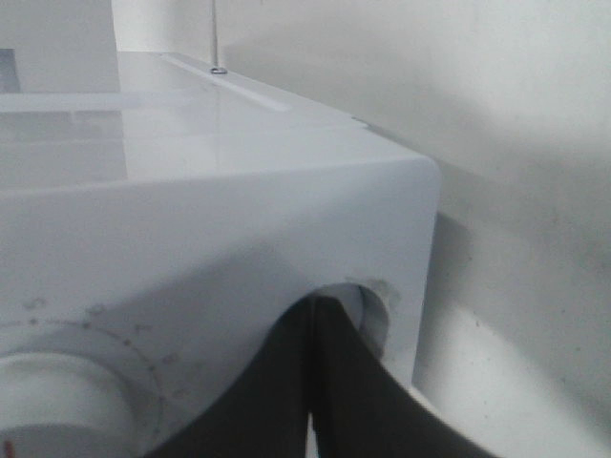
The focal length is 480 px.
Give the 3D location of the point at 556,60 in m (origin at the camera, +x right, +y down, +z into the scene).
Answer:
(0.053, -0.032, 0.102)

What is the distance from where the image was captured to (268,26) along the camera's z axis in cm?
25.0

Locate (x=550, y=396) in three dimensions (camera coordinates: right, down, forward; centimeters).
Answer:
(5.8, 4.4, 11.4)

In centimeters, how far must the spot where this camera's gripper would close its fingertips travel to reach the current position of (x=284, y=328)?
2.2

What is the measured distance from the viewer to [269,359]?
0.088 m

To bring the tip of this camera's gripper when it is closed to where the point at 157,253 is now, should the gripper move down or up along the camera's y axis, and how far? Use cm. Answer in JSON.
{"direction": "up", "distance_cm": 2.4}

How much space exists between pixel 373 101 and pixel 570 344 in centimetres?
9.7

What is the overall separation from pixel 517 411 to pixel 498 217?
5.0cm

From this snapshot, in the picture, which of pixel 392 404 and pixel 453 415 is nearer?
pixel 392 404

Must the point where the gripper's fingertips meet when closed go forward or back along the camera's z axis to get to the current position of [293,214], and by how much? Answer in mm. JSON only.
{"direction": "back", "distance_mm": 23}

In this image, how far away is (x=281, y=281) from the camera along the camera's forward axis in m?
0.102

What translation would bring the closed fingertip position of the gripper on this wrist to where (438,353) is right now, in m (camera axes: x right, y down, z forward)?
(0.041, 0.013, 0.029)

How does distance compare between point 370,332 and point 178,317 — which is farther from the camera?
point 370,332

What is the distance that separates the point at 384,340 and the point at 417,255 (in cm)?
2.3

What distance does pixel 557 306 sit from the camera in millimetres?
109

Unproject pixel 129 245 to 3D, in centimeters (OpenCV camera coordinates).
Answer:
(-3.1, 0.6, 8.5)

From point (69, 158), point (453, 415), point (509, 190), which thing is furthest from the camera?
point (453, 415)

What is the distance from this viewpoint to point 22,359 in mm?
80

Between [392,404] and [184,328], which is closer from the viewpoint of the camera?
[392,404]

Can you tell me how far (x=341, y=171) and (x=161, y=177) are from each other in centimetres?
3.6

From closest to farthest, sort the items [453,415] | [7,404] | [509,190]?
[7,404], [509,190], [453,415]

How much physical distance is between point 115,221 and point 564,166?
9.1cm

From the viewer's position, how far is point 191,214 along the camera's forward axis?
0.288ft

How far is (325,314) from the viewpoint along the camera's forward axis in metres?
0.106

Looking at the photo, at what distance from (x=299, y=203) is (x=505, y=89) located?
0.059m

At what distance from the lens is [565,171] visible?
0.103 m

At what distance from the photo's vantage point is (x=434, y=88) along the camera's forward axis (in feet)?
0.452
